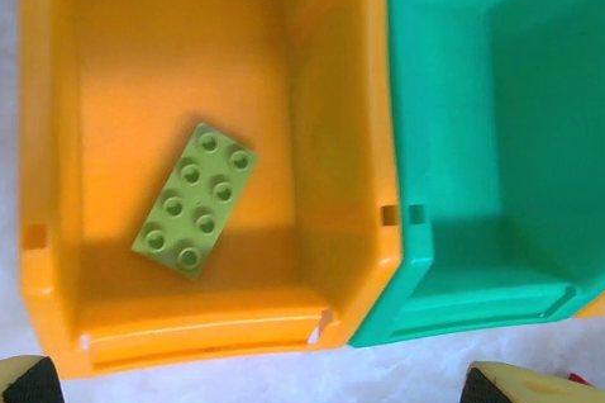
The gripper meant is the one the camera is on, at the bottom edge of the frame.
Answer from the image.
Gripper-to-green bin at (441, 84) alignment offset, please. -> Right by 3.9 inches; up by 0.4 inches
